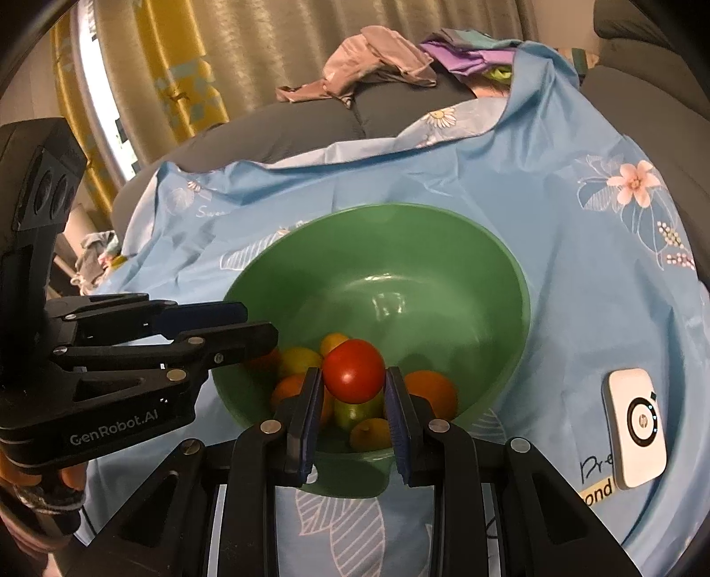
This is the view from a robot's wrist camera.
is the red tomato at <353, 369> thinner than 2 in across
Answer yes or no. Yes.
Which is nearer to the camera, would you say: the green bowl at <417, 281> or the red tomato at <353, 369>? The closer one is the red tomato.
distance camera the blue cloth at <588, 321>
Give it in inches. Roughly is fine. It's 7 in away.
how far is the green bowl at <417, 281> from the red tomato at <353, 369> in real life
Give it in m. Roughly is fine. My estimate is 0.15 m.
